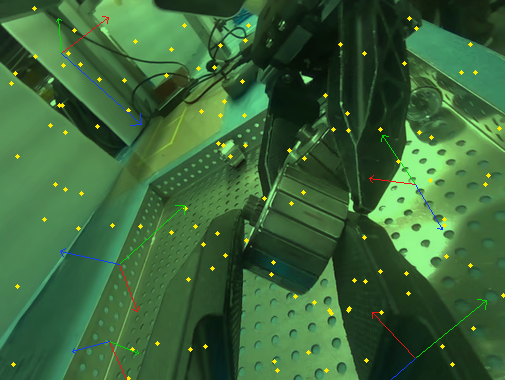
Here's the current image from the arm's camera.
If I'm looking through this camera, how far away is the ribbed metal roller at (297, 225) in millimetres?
83mm
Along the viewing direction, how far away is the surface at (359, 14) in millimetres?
88mm
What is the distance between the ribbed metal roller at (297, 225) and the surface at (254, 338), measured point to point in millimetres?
175mm
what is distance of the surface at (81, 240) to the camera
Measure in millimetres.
630mm
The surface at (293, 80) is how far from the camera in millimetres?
146mm
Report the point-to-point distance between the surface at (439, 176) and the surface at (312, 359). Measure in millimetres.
159mm
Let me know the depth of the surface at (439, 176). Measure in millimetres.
229mm
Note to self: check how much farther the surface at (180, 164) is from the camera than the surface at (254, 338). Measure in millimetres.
255mm
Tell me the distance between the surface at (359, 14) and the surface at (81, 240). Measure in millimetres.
681mm
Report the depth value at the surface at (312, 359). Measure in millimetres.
192mm
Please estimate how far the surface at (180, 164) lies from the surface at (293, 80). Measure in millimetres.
360mm
